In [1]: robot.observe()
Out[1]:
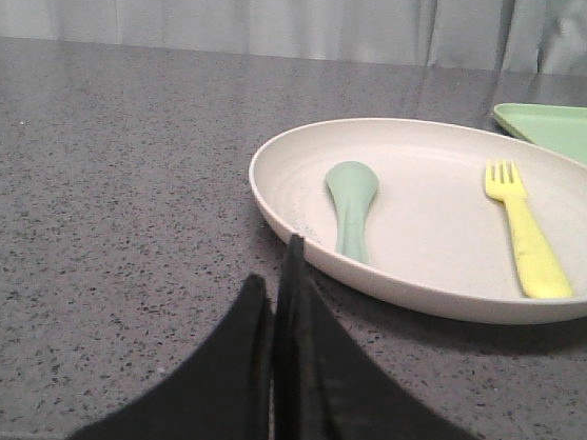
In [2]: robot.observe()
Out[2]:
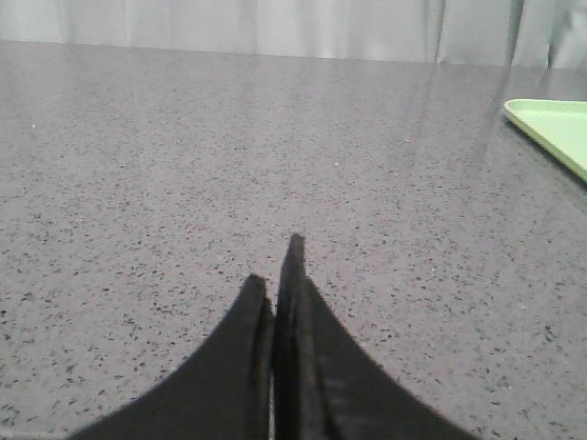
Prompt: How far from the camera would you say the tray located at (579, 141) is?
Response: 45.9 cm

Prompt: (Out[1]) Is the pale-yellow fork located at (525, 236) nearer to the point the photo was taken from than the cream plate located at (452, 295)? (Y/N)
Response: N

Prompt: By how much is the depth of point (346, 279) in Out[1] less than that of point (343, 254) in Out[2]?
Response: 4.2 cm

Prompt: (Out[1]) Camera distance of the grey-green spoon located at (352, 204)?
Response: 31.0 cm

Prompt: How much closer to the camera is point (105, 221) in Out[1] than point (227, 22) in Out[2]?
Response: 42.4 cm

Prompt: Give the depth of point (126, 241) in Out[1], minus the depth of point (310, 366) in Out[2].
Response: 19.7 cm

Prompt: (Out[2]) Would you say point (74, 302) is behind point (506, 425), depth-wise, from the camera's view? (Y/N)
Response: Y

